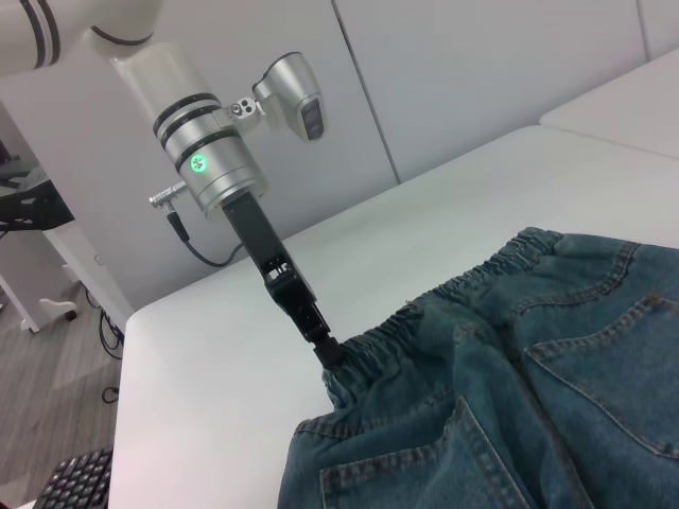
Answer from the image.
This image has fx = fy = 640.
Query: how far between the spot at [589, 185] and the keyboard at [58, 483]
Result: approx. 82 centimeters
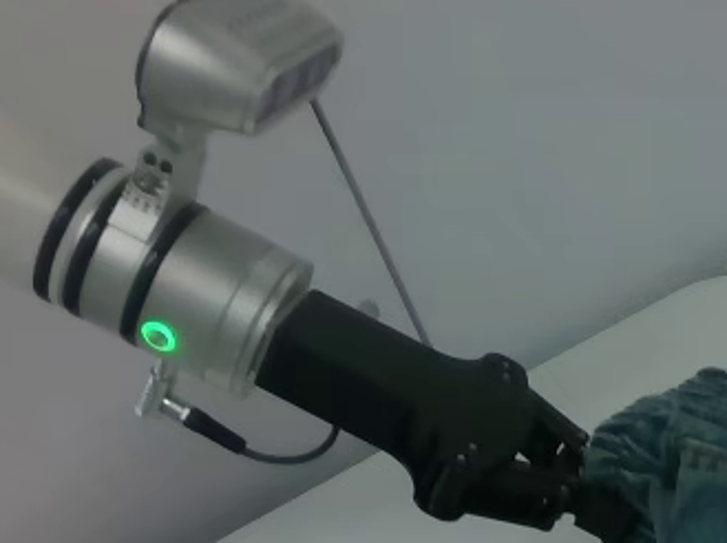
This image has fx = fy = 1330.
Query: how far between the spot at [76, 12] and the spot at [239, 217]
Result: approx. 14 centimeters
